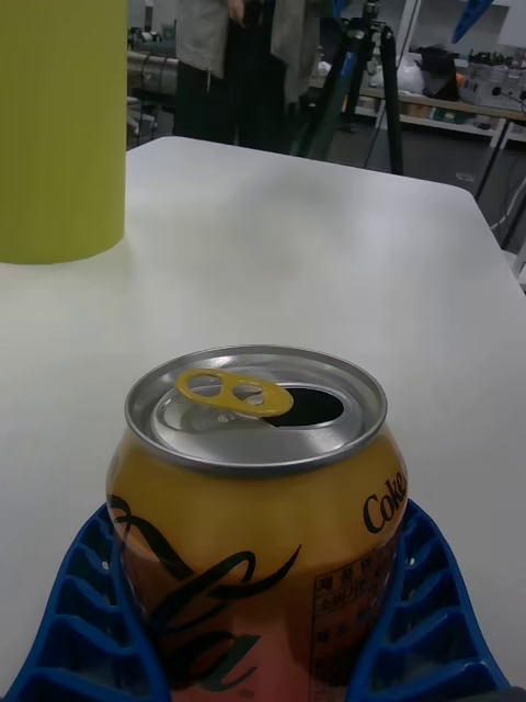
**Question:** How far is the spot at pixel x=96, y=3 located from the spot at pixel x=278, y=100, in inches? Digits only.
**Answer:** 48.3

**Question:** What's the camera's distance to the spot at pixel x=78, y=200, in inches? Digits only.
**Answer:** 15.3

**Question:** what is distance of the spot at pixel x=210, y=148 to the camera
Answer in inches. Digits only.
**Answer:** 33.1

